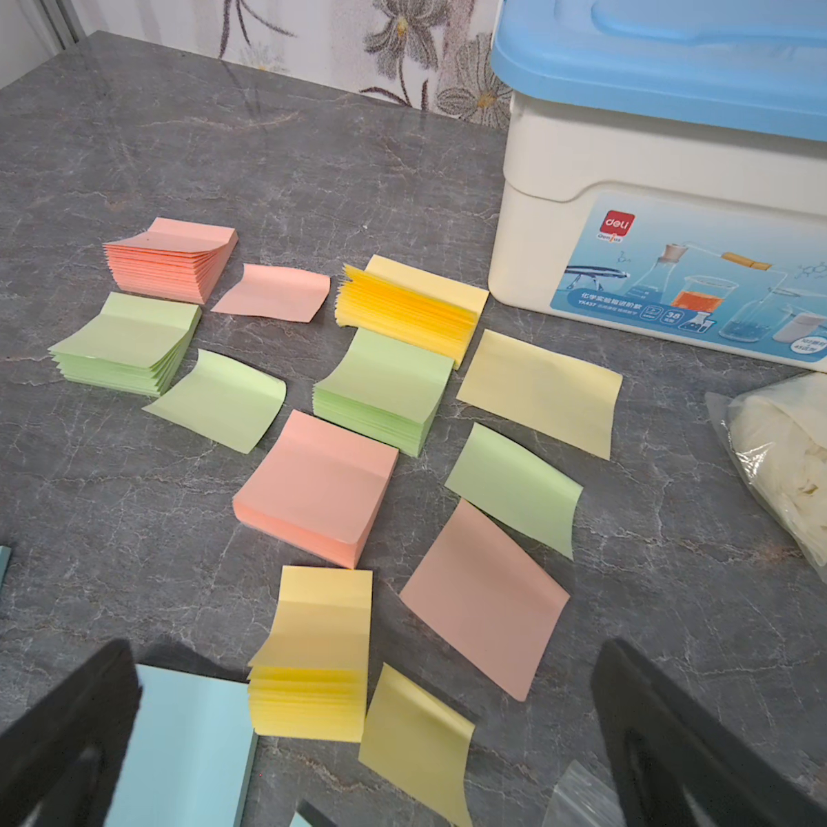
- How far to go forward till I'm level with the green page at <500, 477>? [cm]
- 18.8 cm
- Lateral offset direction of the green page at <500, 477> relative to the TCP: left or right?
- right
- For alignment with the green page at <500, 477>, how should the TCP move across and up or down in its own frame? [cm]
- 8.7 cm right, then 8.8 cm down
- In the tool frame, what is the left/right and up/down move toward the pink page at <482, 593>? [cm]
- 6.7 cm right, then 12.2 cm down
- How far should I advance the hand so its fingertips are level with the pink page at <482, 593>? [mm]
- 131 mm
